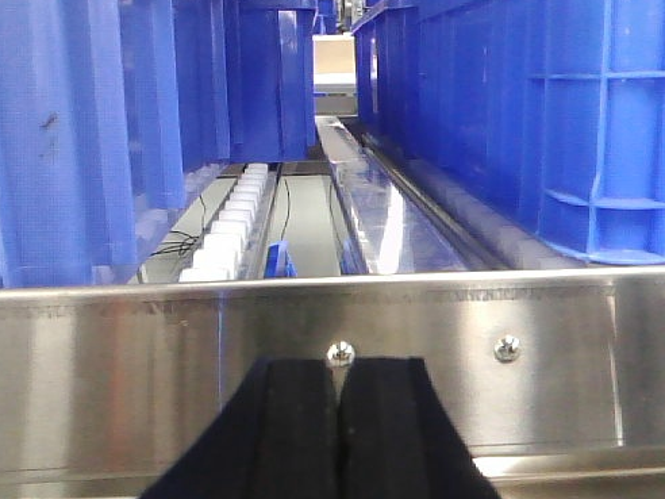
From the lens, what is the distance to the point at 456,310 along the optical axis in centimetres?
23.9

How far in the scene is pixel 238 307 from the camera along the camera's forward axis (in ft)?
0.751

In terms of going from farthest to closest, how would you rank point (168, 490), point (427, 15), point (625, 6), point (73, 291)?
point (427, 15) → point (625, 6) → point (73, 291) → point (168, 490)

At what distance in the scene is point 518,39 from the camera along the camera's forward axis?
0.358m

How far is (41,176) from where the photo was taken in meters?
0.243

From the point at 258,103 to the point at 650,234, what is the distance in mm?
481

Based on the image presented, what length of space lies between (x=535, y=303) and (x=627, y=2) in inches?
5.21

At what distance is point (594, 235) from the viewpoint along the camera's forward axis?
0.966ft

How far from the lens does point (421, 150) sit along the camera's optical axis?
652 millimetres

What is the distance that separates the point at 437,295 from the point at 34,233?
0.490 feet

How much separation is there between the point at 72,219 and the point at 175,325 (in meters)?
0.059

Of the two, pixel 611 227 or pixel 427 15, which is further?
pixel 427 15

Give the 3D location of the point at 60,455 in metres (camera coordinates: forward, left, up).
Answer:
(0.231, 0.093, -0.070)

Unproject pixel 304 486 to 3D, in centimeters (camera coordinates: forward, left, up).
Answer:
(8.0, 0.3, -2.8)

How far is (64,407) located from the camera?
231mm

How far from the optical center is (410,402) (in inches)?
3.78

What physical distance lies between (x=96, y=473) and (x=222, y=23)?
413 mm

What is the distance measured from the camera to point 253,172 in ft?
2.226

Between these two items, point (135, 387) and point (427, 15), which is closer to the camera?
point (135, 387)

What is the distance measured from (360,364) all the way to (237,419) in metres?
0.023

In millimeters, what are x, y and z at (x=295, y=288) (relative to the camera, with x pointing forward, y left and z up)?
(227, 13, -13)

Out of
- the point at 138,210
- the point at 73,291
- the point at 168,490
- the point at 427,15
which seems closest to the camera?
the point at 168,490

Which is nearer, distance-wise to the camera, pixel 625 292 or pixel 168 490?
pixel 168 490
